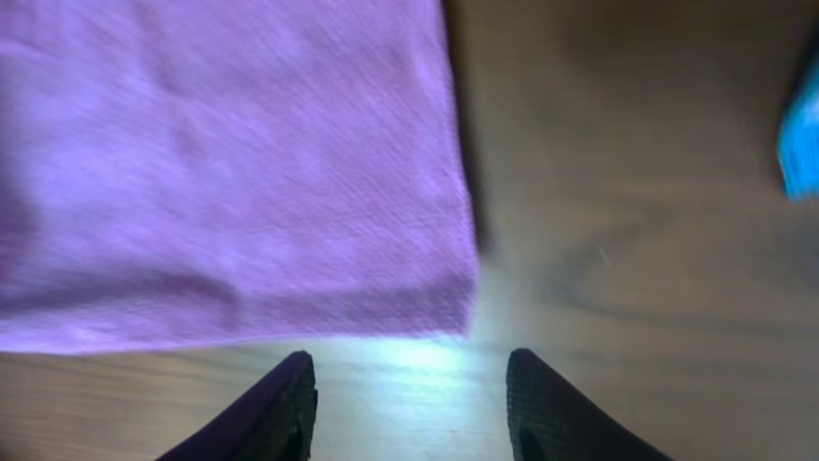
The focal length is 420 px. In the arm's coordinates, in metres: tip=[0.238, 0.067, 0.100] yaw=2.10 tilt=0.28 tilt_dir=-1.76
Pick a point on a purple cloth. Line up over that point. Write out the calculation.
Purple cloth: at (234, 202)
Where the gripper would land: (456, 244)
Gap right in the picture ≈ -0.121 m
Gap up in the picture ≈ 0.015 m
Picture right, in the arm's axes = (cos(yaw), sin(yaw)) = (cos(2.10), sin(2.10)) = (-0.505, 0.863)
Picture up, in the arm's axes = (-sin(yaw), cos(yaw)) = (-0.863, -0.505)
Move = gap right × picture right + gap up × picture up = -0.121 × (-0.505, 0.863) + 0.015 × (-0.863, -0.505) = (0.048, -0.112) m
Target = tip + move = (0.238, 0.067) + (0.048, -0.112) = (0.286, -0.045) m
Distance to move = √(0.048² + (-0.112)²) = 0.122 m
Lined up already (within 0.02 m)? 0.122 ≥ 0.02, so no
